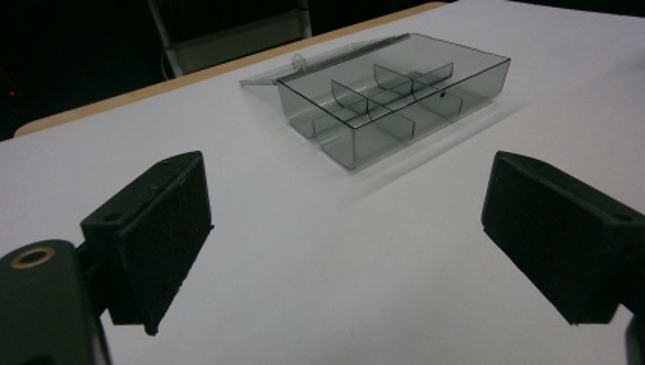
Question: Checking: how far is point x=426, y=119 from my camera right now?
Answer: 28.4cm.

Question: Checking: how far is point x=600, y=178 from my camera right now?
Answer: 23.7cm.

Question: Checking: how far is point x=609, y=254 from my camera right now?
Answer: 6.4cm.

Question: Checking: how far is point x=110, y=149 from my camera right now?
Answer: 34.9cm.

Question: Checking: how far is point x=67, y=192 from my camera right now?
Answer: 29.7cm.

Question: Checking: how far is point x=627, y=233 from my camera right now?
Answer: 6.2cm.

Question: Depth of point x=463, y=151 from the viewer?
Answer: 28.0cm.

